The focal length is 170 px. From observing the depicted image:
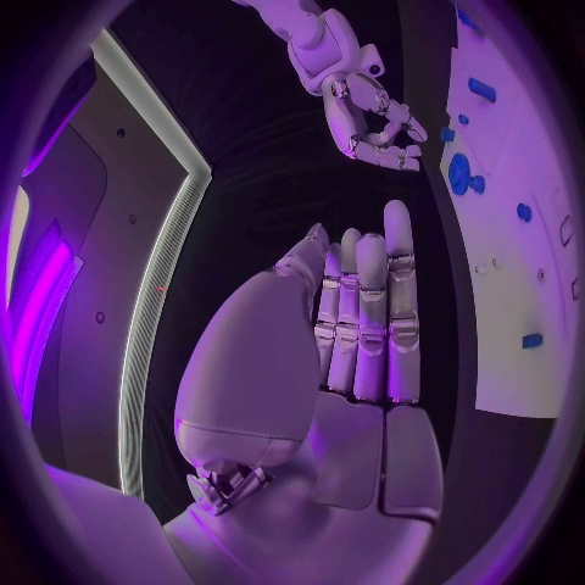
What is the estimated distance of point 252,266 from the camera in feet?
2.941

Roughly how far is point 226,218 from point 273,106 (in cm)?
81.2

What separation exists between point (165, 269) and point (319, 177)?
1251 millimetres

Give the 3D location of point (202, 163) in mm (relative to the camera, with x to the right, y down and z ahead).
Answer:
(-857, -968, 1242)

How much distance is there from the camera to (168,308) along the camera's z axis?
107.0 centimetres

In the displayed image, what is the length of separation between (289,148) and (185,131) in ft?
3.299

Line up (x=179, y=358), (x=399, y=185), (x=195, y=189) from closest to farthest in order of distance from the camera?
(x=399, y=185)
(x=179, y=358)
(x=195, y=189)

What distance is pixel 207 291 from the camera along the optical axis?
97.3 cm

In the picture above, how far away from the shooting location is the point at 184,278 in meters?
1.101

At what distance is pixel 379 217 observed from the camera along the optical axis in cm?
67.2

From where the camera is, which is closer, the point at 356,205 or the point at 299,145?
the point at 356,205

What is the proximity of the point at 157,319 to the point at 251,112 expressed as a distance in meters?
1.539

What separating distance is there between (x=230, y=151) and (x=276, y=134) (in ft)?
1.698

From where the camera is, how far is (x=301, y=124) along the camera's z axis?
98.3 centimetres

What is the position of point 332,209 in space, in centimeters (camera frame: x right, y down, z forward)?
(18.6, -34.1, 78.9)

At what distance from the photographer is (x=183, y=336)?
36.79 inches

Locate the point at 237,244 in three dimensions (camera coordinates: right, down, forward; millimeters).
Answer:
(-361, -246, 990)

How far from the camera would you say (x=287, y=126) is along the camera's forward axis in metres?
1.024

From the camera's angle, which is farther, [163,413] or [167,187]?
[167,187]

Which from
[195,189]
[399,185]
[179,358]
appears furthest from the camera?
[195,189]

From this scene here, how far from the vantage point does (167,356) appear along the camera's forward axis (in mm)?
929

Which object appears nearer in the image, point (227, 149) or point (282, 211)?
point (282, 211)

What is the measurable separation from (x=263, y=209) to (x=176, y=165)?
3.136 ft
